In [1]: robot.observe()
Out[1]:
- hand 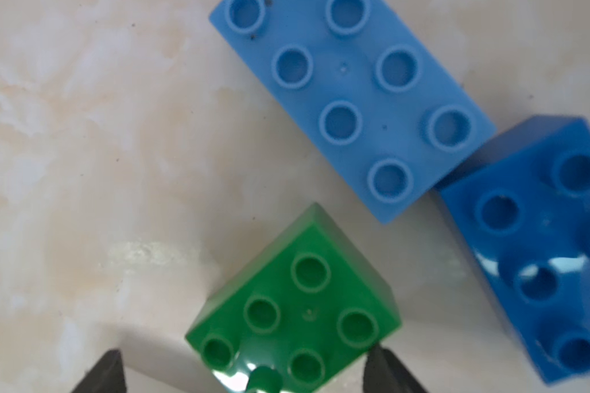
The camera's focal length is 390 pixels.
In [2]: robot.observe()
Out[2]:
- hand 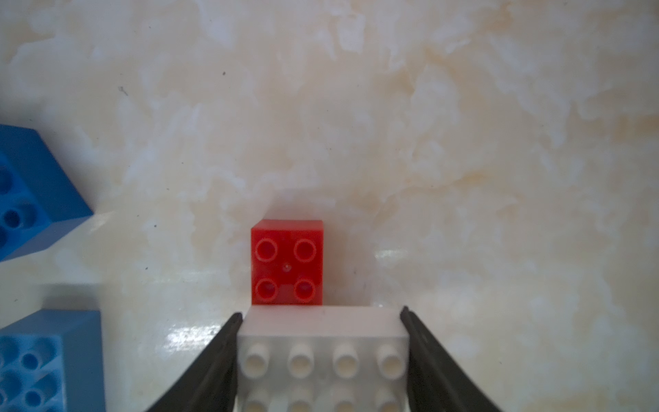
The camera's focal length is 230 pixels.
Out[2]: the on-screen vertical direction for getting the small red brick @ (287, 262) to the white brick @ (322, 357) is down
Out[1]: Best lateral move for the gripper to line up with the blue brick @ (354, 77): right.
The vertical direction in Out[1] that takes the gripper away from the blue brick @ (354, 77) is down.
